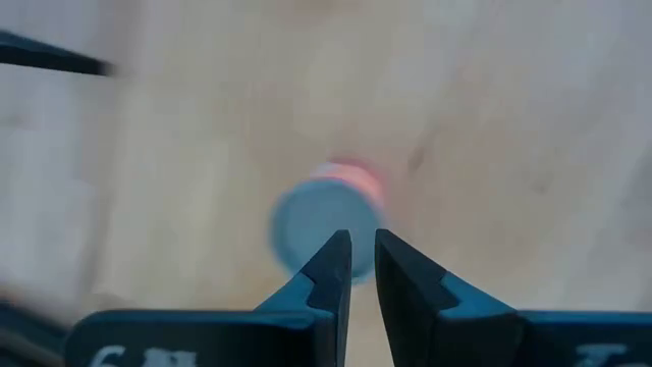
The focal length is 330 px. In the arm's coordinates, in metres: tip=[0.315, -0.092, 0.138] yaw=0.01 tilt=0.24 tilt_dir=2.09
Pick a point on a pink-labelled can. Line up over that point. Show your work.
Pink-labelled can: at (333, 202)
Going straight down, the gripper lands at: (363, 206)
Error right in the picture ≈ -0.015 m
Error up in the picture ≈ 0.001 m
Picture right, in the arm's axes = (cos(yaw), sin(yaw)) = (cos(0.01), sin(0.01)) = (1.000, 0.010)
Picture up, in the arm's axes = (-sin(yaw), cos(yaw)) = (-0.010, 1.000)
Move = error right · picture right + error up · picture up = -0.015 · (1.000, 0.010) + 0.001 · (-0.010, 1.000) = (-0.015, 0.001) m
Goal = tip + move = (0.315, -0.092) + (-0.015, 0.001) = (0.300, -0.091) m
Distance to move = √((-0.015)² + 0.001²) = 0.015 m
Lined up already (within 0.02 m)? 0.015 < 0.02, so yes
